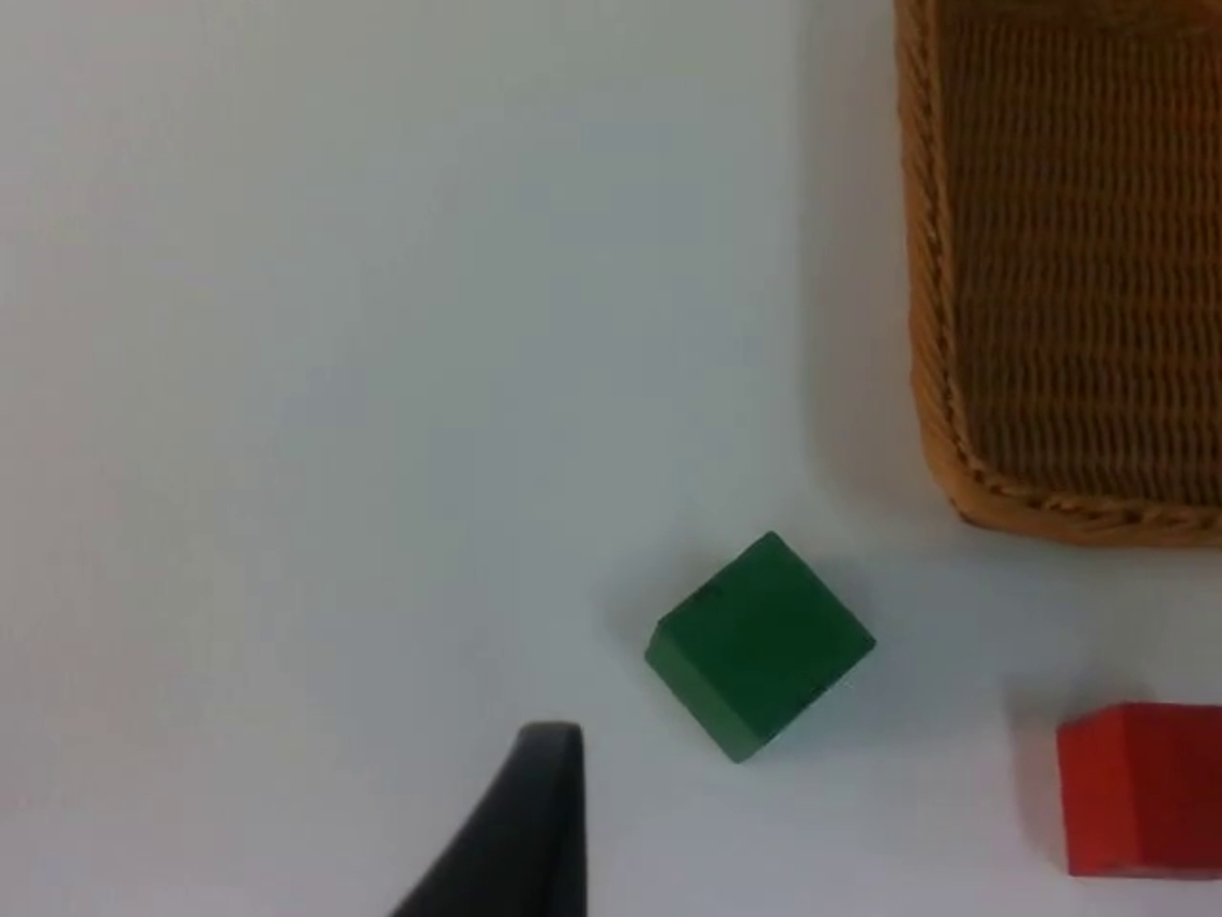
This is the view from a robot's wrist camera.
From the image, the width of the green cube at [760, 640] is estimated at 6.0 cm.
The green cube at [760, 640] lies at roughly 35.6 cm from the camera.
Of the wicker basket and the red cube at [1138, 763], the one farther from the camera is the wicker basket.
